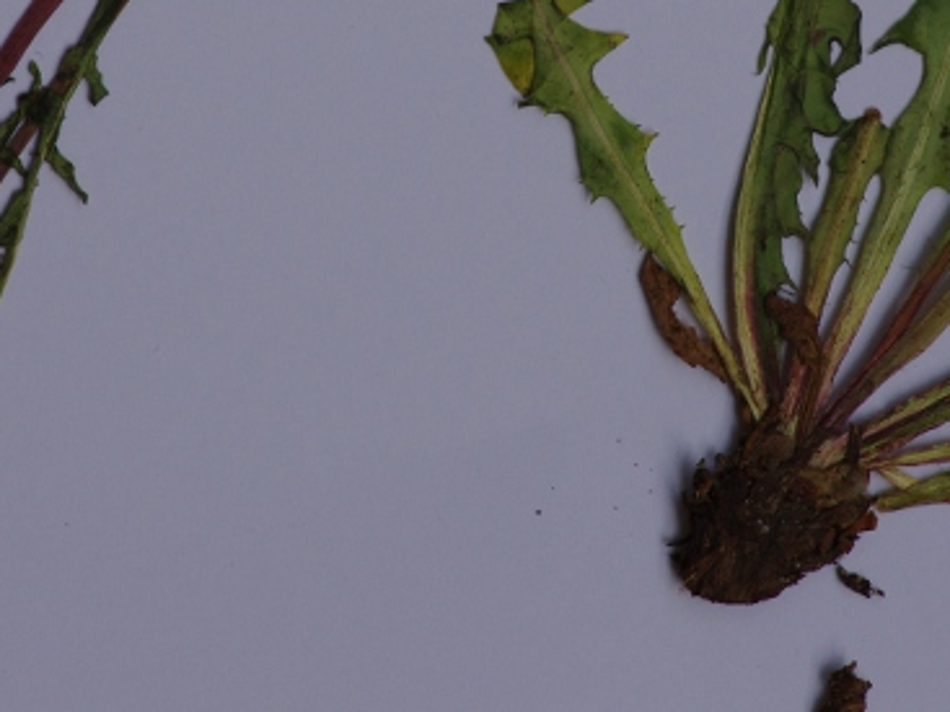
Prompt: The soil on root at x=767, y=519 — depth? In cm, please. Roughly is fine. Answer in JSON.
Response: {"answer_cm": 28}

